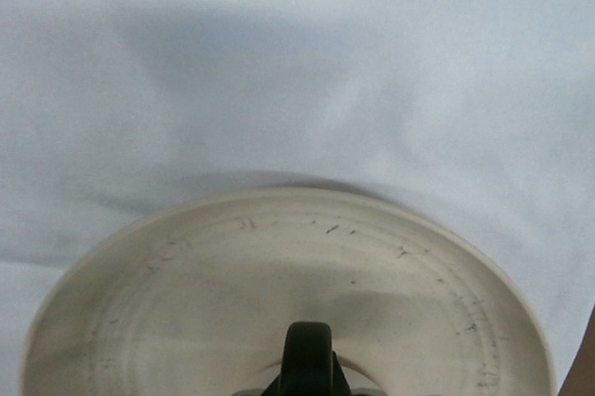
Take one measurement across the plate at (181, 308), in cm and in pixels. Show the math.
Physical span ~ 20.5 cm
Edge pixels: (32, 329), (533, 319)
Apparent span = sqrt((533 - 32)**2 + (329 - 319)**2) = 501 px
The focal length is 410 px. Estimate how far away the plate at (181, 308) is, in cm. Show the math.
Distance = focal length * physical span / apparent span = 410 * 20.5 / 501 = 16.8 cm
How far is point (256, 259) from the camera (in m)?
0.170
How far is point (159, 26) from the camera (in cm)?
14.2
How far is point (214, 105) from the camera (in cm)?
15.2
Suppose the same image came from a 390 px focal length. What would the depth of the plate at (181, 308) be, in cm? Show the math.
Distance = focal length * physical span / apparent span = 390 * 20.5 / 501 = 16.0 cm
